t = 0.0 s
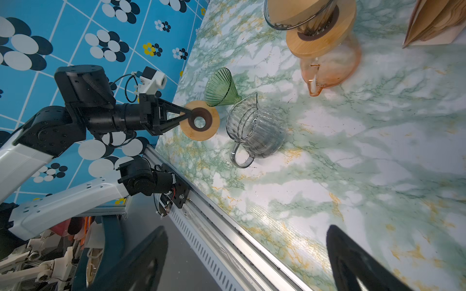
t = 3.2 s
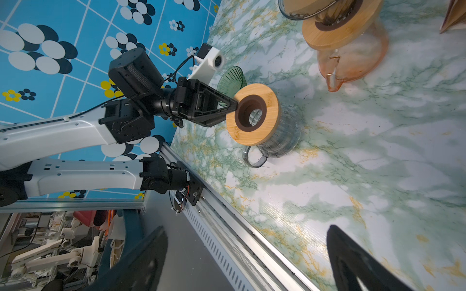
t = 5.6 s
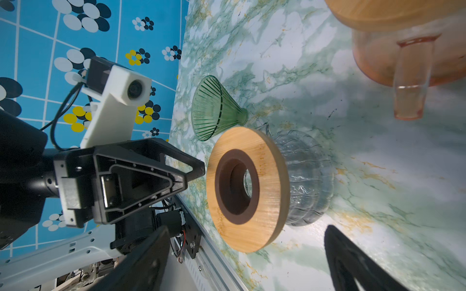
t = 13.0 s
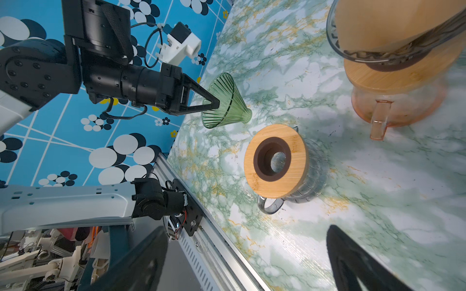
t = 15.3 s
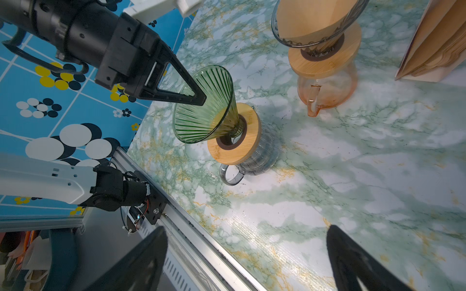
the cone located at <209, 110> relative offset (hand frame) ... 5.3 centimetres to the left, 1.6 centimetres up, 17.8 centimetres forward.
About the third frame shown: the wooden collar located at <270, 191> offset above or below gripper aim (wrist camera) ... 0.5 centimetres up.
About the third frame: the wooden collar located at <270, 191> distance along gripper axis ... 2.6 centimetres.
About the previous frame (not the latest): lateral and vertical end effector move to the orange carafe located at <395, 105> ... 18.4 centimetres to the right, 3.5 centimetres up.
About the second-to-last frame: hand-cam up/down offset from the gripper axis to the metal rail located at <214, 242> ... 29.5 centimetres down.
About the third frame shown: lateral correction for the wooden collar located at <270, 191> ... Right.
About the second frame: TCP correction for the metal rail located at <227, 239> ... 4.3 centimetres to the left, 28.3 centimetres down.
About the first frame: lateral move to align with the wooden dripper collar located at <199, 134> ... 11.5 centimetres to the left.
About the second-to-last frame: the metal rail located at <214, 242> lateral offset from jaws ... 7.6 centimetres to the left.
